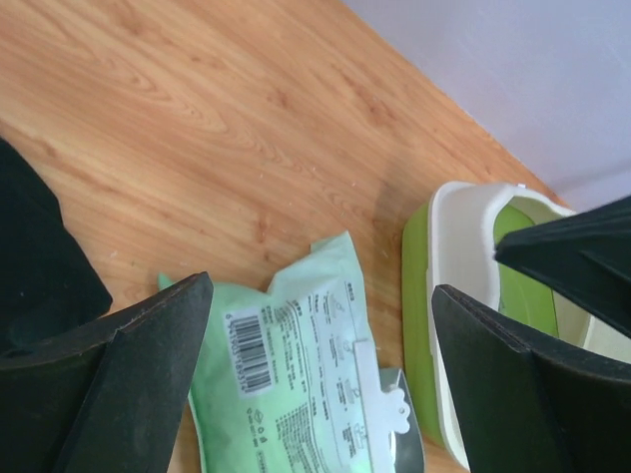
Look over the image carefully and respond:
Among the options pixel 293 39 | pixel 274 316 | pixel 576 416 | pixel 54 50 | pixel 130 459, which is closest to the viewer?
pixel 576 416

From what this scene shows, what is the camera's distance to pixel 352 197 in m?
0.531

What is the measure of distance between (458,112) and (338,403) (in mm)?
586

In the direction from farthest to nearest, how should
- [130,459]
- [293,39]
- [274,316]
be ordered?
[293,39], [274,316], [130,459]

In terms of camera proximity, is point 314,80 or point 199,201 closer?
point 199,201

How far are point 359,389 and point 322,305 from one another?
0.097 meters

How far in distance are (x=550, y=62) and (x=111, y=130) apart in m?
0.641

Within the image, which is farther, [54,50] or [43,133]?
[54,50]

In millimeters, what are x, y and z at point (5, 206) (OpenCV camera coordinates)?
(-221, -22, 279)

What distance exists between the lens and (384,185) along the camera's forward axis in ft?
1.872

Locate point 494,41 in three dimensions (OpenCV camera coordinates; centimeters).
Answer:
(28.3, -30.8, 60.8)

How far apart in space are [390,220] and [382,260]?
6.6 cm

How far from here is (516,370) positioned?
0.082 meters

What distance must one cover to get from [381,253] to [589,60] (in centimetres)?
45.0

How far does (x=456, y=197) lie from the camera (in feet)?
1.529

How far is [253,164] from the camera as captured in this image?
1.503 feet

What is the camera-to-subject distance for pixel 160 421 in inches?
4.20

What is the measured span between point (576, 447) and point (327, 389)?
0.329m

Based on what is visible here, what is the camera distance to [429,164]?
0.642m

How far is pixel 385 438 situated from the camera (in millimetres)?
386

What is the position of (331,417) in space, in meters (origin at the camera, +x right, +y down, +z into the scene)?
(0.016, 0.174, 0.371)

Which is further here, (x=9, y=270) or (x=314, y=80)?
(x=314, y=80)

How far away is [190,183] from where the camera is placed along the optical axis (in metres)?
0.411
